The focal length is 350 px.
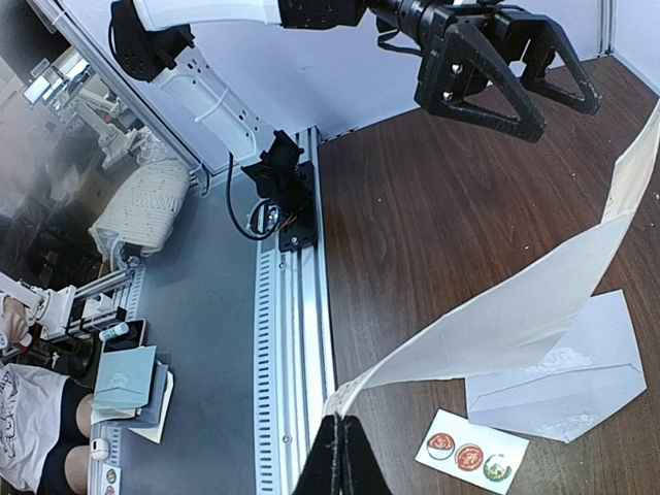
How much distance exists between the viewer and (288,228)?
1.958ft

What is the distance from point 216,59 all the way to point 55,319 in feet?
2.611

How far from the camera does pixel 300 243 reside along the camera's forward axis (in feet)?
1.871

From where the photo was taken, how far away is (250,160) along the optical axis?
49.1cm

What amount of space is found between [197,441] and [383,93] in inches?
28.70

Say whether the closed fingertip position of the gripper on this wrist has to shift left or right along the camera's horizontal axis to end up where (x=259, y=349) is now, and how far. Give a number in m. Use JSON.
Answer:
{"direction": "left", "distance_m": 0.116}

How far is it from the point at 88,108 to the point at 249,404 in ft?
3.981

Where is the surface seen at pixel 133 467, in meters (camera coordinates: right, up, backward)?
(-0.365, -0.404, -0.472)

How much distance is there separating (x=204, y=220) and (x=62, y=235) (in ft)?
8.483

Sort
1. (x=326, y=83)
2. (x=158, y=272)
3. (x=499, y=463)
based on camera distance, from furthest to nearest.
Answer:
(x=158, y=272)
(x=326, y=83)
(x=499, y=463)

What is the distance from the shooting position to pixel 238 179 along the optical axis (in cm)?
75.4

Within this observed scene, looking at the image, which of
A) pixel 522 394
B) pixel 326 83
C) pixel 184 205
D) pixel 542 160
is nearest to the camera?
pixel 522 394

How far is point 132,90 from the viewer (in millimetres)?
592

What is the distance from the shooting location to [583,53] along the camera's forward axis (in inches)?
22.55

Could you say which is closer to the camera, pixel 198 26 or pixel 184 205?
pixel 198 26

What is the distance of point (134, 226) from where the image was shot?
2.303 ft

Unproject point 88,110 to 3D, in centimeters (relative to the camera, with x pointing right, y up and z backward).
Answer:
(-92.0, 50.1, -101.3)

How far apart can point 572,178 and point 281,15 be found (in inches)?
17.75

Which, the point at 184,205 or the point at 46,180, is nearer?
the point at 184,205

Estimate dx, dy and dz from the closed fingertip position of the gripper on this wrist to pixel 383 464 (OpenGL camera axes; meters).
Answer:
(0.055, -0.204, -0.262)

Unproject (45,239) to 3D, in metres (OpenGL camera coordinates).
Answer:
(-2.386, 0.045, -2.203)

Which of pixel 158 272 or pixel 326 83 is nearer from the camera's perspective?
pixel 326 83

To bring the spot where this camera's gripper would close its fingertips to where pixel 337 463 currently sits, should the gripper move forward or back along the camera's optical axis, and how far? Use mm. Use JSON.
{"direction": "back", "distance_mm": 21}

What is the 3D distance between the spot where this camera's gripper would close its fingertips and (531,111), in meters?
0.184

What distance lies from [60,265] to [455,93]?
322.6 cm

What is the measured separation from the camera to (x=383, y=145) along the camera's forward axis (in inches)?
24.69

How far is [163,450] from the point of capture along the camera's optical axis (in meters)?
0.471
